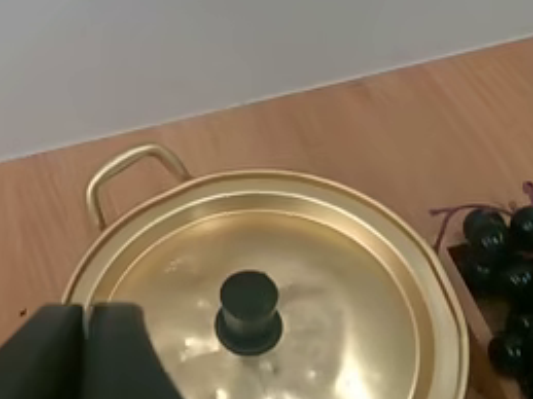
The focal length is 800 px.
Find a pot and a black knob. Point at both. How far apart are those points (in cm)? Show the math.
Pot: at (305, 317), depth ≈ 33.1 cm
Black knob: at (250, 325), depth ≈ 30.9 cm
Offset in the image plane ≈ 2.5 cm
Depth offset = 33.1 - 30.9 = 2.2 cm
Total distance = √(offset in the image plane² + depth offset²) = √(2.5² + 2.2²) = 3.3 cm
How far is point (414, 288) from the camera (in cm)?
33.7
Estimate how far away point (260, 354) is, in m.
0.320
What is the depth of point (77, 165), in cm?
50.9
